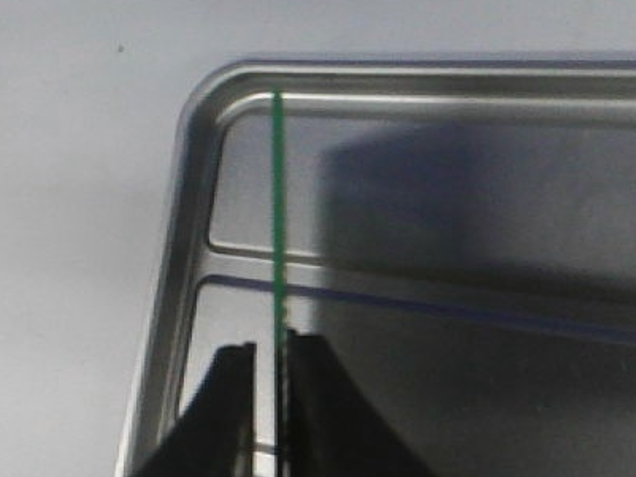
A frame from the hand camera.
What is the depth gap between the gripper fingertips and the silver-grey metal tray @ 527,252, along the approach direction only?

5.6 centimetres

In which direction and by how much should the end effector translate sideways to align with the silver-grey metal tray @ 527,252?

5.5 centimetres right

